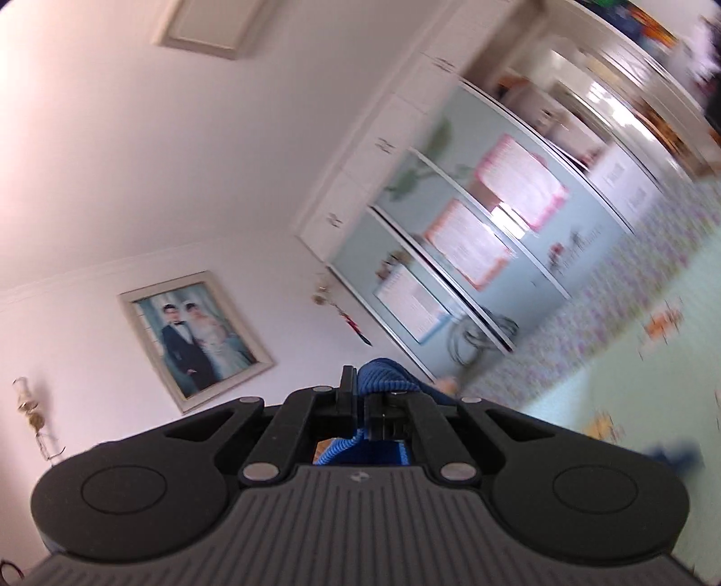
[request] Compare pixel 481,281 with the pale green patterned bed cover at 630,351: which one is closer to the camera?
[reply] pale green patterned bed cover at 630,351
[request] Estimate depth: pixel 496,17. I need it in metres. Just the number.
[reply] 1.79
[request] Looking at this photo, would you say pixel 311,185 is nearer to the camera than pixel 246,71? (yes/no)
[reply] no
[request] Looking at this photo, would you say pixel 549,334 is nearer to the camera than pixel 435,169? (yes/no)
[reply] yes
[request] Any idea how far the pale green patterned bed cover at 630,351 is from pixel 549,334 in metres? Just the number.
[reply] 0.75
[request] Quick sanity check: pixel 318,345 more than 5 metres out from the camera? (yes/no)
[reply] no
